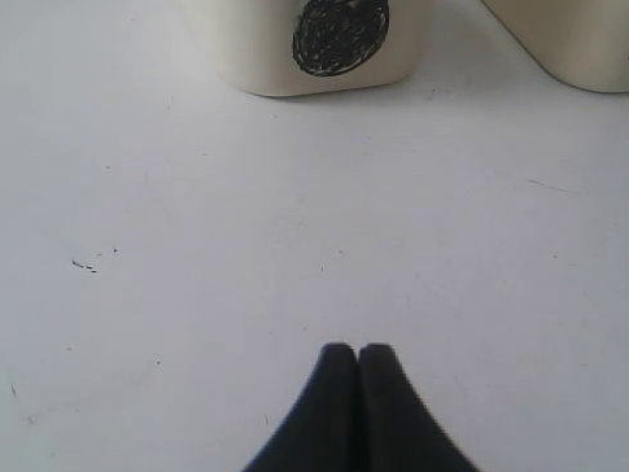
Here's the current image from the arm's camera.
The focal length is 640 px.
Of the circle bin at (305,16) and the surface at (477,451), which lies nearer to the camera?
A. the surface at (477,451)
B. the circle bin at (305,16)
A.
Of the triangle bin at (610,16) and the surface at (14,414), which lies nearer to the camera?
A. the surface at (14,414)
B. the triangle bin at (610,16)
A.
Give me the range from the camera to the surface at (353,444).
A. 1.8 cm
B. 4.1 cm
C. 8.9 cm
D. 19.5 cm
C.
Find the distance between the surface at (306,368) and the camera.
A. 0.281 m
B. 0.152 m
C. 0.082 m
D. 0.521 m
A.
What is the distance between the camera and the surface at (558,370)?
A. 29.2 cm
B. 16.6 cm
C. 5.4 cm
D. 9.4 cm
A.
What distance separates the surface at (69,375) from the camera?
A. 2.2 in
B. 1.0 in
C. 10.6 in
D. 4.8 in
C.
